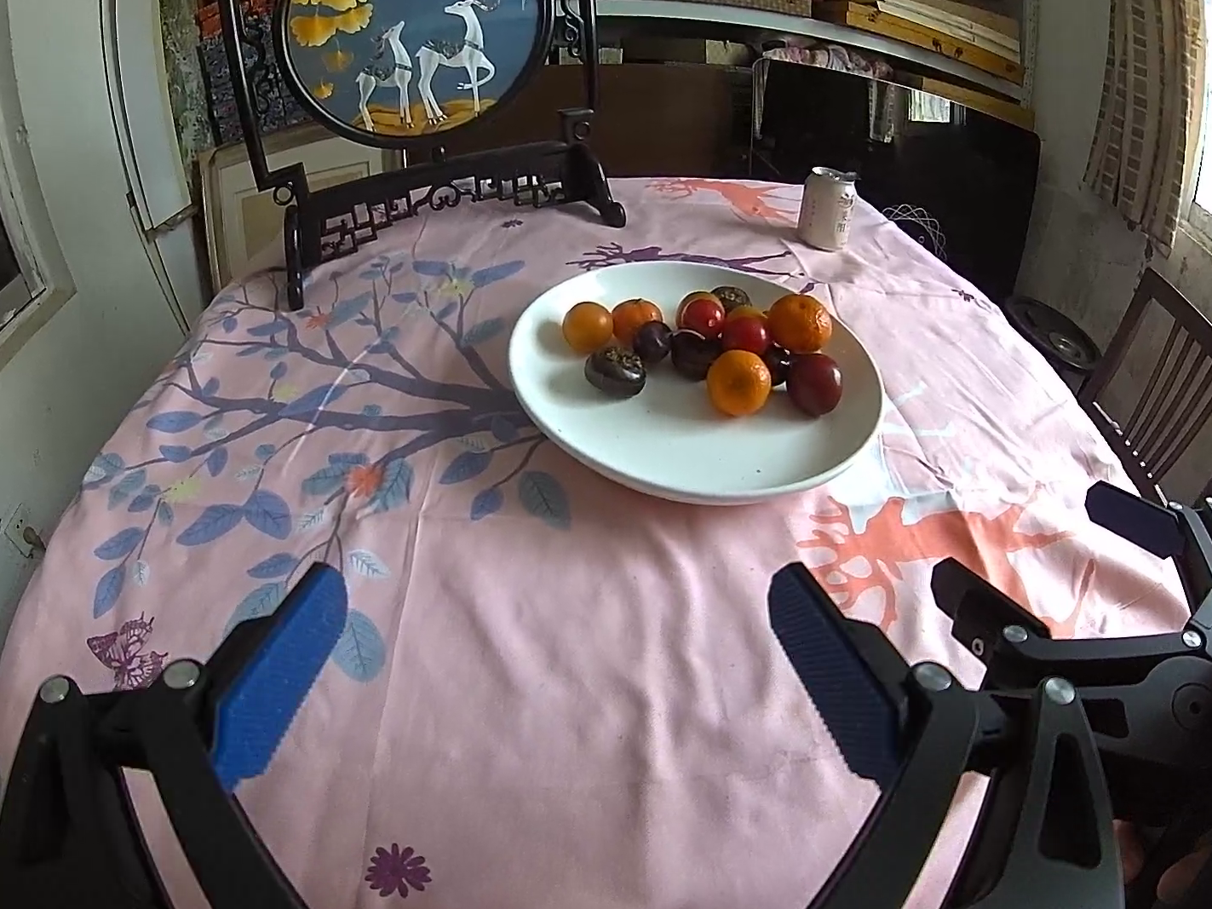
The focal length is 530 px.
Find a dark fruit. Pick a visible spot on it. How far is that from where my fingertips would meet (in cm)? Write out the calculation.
Where the fingertips would meet: pixel (554, 552), depth ≈ 13.1 cm
Dark fruit: pixel (614, 370), depth ≈ 32.8 cm
Ahead = object depth - fingertip depth = 32.8 - 13.1 = 19.7 cm
Right of the fingertips ≈ 3.7 cm
Down from the fingertips ≈ -6.4 cm
Straight-line distance = sqrt(ahead^2 + right^2 + down^2) = sqrt(19.7^2 + 3.7^2 + (-6.4)^2) = 21.0 cm
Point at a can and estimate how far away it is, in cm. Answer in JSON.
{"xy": [827, 204], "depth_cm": 50.0}
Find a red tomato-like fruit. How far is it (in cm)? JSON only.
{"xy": [742, 330], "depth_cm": 32.8}
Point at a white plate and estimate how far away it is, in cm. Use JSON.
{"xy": [662, 442], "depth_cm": 31.1}
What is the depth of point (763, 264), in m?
0.495
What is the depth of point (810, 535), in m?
0.261
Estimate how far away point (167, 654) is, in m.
0.206
